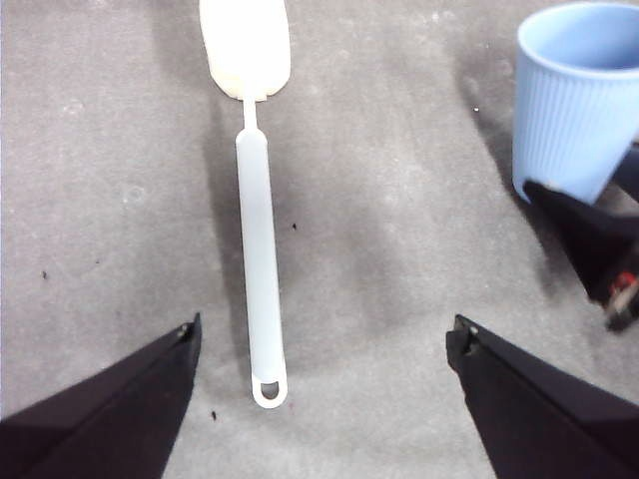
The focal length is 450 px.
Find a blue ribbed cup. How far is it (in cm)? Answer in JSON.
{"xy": [577, 57], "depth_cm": 27.0}
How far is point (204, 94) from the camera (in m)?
0.315
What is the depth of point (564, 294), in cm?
31.4
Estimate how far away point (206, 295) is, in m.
0.272
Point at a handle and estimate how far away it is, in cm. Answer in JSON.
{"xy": [258, 232], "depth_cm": 26.8}
